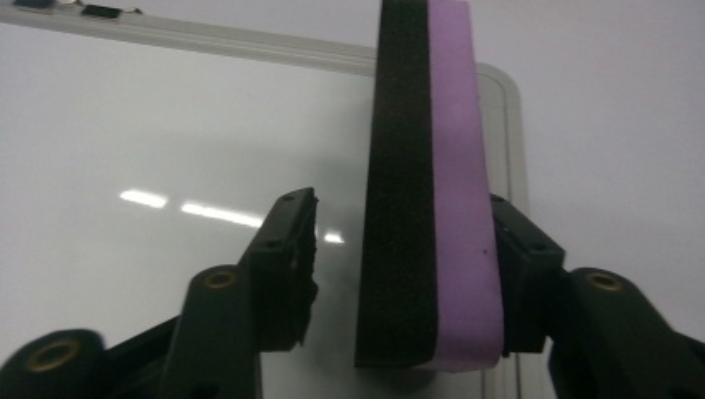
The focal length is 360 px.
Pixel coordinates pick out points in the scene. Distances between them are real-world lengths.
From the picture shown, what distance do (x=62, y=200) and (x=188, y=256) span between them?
0.055 m

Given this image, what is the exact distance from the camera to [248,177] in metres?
0.139

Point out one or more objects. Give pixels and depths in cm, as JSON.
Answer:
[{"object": "eraser", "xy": [424, 167], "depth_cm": 7.5}]

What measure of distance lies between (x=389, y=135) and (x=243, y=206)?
0.074 meters

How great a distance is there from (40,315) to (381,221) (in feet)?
0.385

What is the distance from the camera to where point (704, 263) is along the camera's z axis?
0.456 feet

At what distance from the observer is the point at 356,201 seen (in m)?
0.135

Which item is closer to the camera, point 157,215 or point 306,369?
point 306,369

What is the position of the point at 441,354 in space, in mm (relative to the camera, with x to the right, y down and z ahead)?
(19, 33, 77)

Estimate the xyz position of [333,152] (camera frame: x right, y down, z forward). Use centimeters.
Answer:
(-0.7, -1.9, 14.5)

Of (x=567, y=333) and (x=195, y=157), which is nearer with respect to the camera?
(x=567, y=333)

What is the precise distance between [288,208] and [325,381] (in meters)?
0.057

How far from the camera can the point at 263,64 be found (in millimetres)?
166

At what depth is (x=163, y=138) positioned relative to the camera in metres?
0.145

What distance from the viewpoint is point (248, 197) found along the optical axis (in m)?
0.135

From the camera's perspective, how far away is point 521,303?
0.068 metres

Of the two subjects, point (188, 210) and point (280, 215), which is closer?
point (280, 215)

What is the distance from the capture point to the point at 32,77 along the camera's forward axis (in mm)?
157
